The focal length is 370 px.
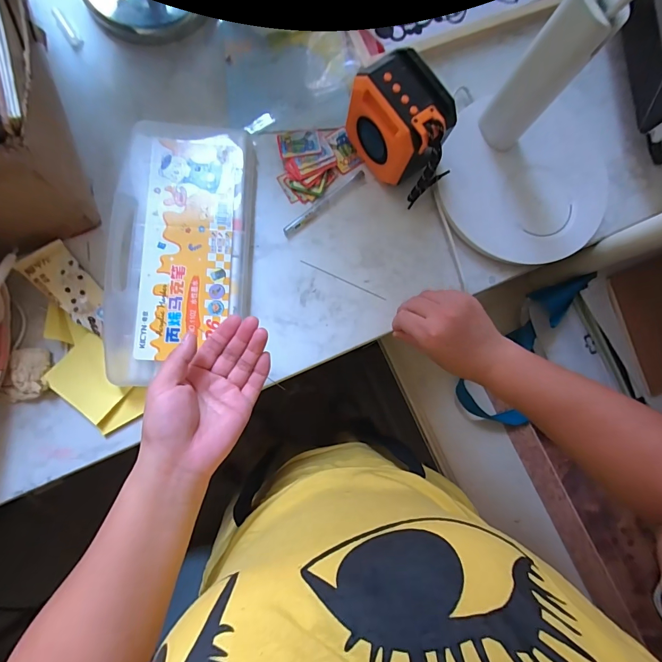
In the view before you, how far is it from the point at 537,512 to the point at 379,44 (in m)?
0.69

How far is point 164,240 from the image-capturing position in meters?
0.39

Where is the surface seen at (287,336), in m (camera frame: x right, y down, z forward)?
(-0.050, 0.006, 0.424)

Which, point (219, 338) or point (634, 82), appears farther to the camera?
point (634, 82)

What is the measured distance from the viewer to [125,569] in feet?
0.86

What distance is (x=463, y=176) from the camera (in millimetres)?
444

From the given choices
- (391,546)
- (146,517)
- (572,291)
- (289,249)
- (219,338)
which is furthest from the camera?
(572,291)

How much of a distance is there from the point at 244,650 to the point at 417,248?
1.294ft

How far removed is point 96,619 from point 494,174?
0.56 metres

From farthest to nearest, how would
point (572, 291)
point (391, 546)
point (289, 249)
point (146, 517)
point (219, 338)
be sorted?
point (572, 291)
point (289, 249)
point (219, 338)
point (146, 517)
point (391, 546)

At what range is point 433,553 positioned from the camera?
21.7 cm

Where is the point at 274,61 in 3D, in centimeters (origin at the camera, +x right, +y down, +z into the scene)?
(-6.8, -32.8, 45.1)

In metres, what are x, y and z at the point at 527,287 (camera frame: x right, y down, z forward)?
(0.319, -0.070, 0.602)

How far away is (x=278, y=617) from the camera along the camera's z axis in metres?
0.20

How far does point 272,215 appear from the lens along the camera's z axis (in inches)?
17.24

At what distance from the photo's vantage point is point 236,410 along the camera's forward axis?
1.068 feet

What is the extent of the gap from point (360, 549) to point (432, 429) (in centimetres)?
37.1

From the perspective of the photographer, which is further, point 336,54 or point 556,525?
point 556,525

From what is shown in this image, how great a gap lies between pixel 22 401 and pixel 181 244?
0.23m

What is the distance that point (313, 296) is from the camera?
430 mm

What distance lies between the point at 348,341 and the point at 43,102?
1.153 feet

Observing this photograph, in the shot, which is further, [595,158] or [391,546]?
[595,158]

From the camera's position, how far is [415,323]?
36.6 centimetres
